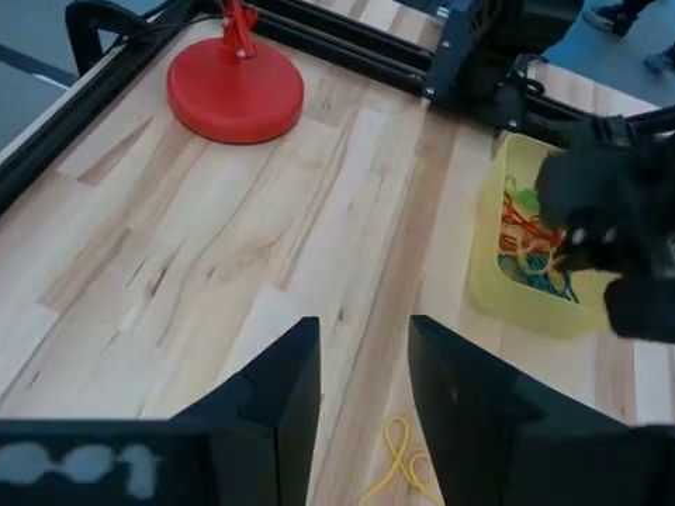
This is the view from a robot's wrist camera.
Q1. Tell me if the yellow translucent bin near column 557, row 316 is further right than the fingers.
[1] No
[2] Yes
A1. [2] Yes

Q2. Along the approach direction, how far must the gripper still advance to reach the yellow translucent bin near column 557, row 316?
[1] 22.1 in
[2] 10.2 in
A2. [2] 10.2 in

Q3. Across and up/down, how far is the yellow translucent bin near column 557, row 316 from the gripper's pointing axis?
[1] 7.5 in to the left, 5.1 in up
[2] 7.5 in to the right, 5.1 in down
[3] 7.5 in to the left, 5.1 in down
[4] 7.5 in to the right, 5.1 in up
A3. [2] 7.5 in to the right, 5.1 in down

